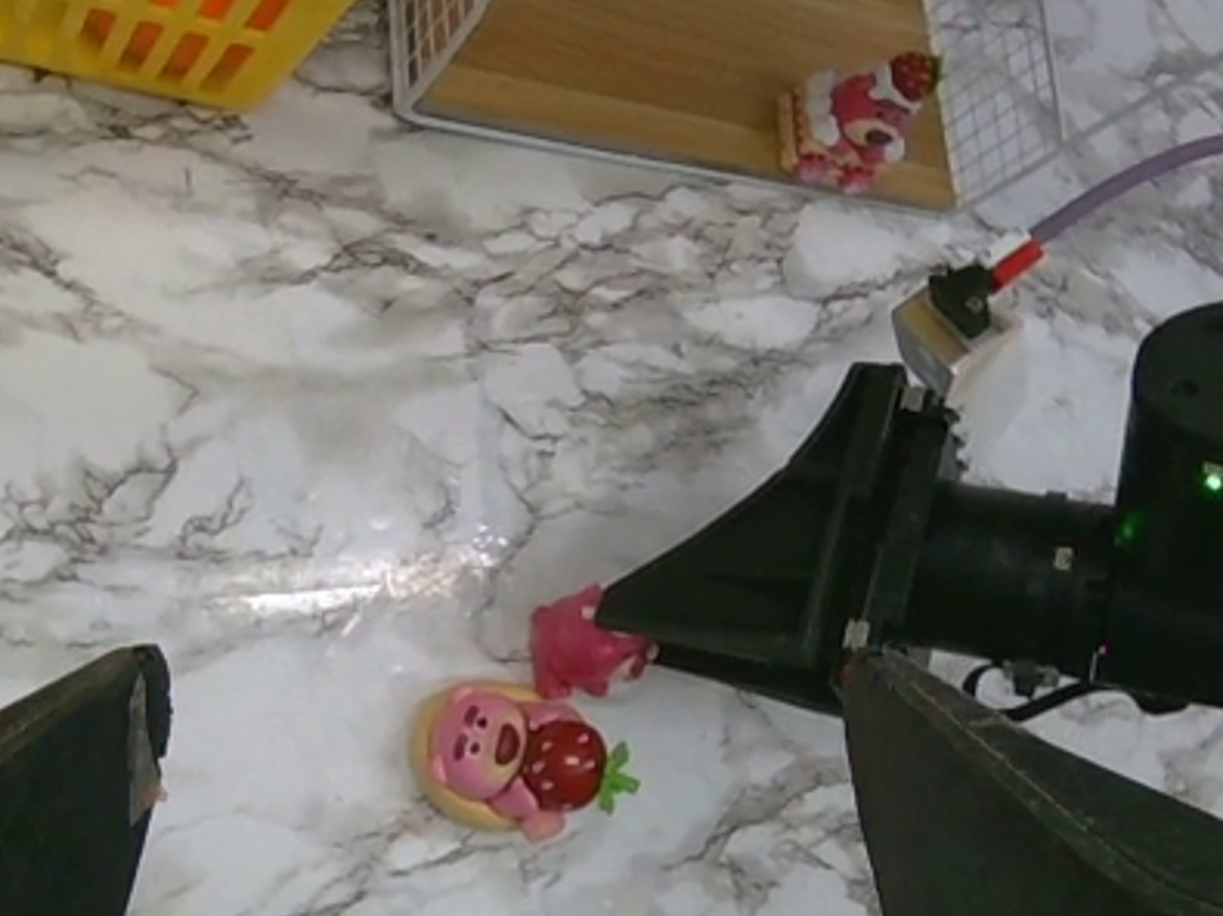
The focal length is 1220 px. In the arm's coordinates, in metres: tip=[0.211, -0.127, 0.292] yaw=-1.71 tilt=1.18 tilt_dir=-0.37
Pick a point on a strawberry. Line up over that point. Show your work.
Strawberry: pixel (568, 765)
Where the gripper would land: (129, 773)
Error right in the image ~ 0.134 m
Error up in the image ~ 0.002 m
Image right, in the arm's axes = (cos(yaw), sin(yaw)) = (cos(-1.71), sin(-1.71)) = (-0.139, -0.990)
Image up, in the arm's axes = (-sin(yaw), cos(yaw)) = (0.990, -0.139)
Move = error right * image right + error up * image up = 0.134 * (-0.139, -0.990) + 0.002 * (0.990, -0.139) = (-0.017, -0.133) m
Goal = tip + move = (0.211, -0.127) + (-0.017, -0.133) = (0.194, -0.260) m
Distance to move = sqrt((-0.017)**2 + (-0.133)**2) = 0.134 m
Lined up before the move (within 0.02 m)? 0.134 >= 0.02, so no
